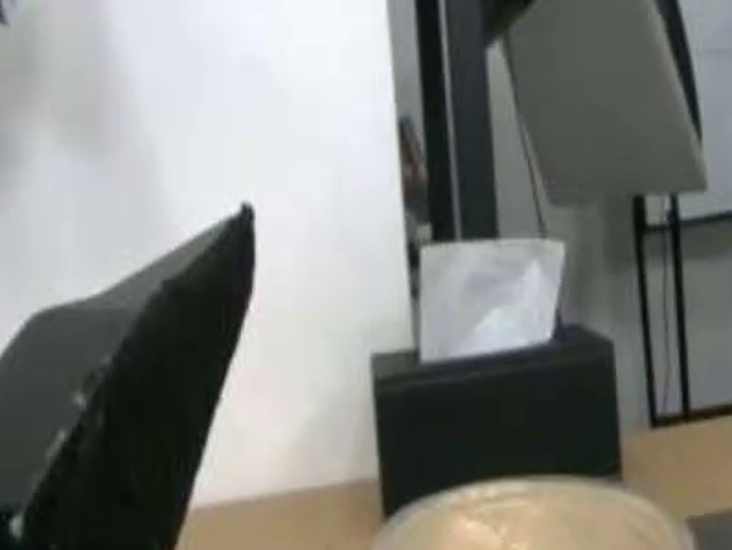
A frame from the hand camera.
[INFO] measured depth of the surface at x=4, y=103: 88.6 cm
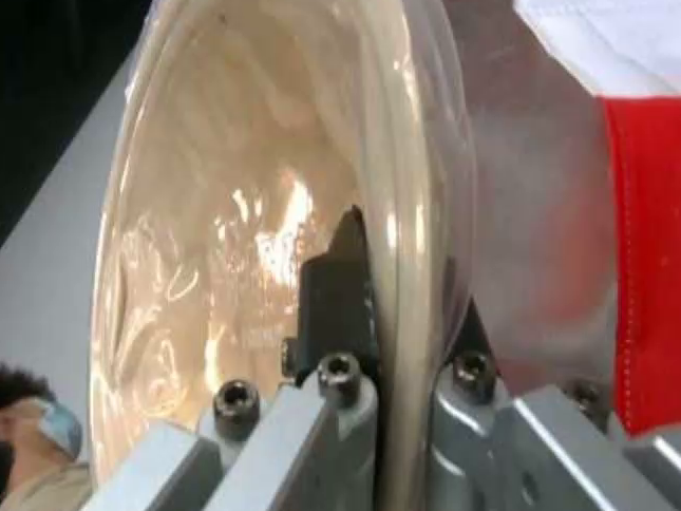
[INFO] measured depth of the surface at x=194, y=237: 20.1 cm
